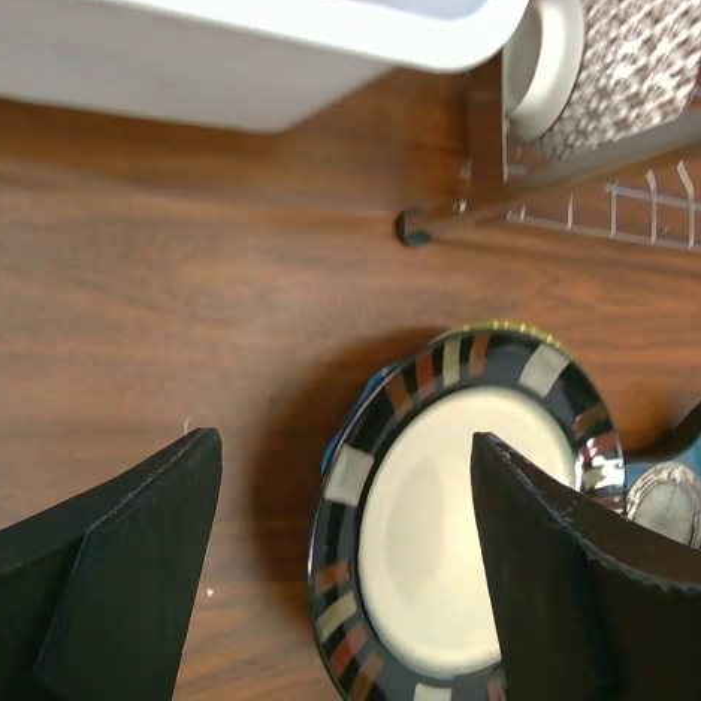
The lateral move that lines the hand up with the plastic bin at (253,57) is 30 millimetres left.
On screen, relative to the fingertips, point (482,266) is higher.
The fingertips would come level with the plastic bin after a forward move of 108 millimetres.
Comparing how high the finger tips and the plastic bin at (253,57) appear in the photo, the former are lower.
